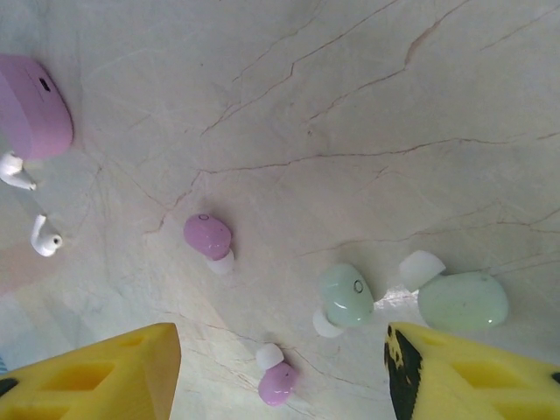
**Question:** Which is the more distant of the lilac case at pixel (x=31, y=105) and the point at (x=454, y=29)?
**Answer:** lilac case at pixel (x=31, y=105)

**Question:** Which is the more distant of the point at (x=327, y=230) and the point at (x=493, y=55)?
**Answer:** point at (x=327, y=230)

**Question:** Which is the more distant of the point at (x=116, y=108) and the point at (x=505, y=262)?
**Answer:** point at (x=116, y=108)

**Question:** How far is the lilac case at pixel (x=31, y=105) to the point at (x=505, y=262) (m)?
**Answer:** 0.217

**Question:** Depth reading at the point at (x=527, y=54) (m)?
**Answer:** 0.074

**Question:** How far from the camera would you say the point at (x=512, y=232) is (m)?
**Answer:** 0.087

